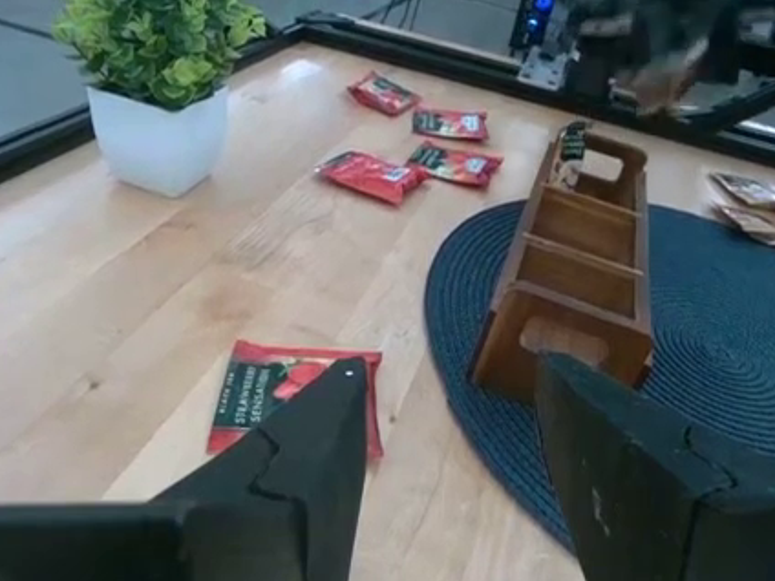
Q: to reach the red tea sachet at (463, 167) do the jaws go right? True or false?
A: true
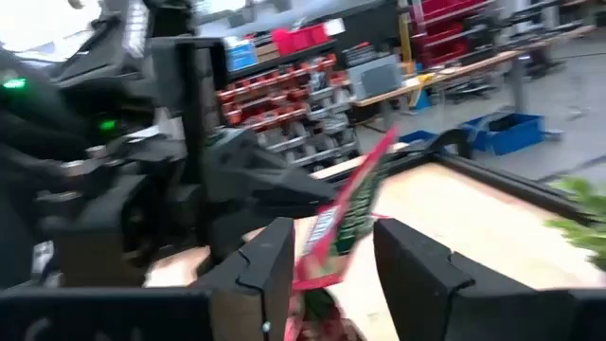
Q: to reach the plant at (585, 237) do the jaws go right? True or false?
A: true
